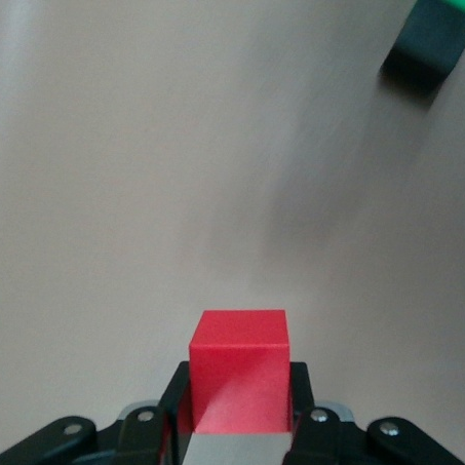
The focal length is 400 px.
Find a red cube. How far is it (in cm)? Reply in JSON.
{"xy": [241, 370], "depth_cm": 13.6}
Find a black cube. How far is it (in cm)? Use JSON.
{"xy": [430, 46], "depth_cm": 22.4}
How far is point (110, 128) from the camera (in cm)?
26.7
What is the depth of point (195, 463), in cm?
27.0
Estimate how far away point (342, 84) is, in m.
0.26
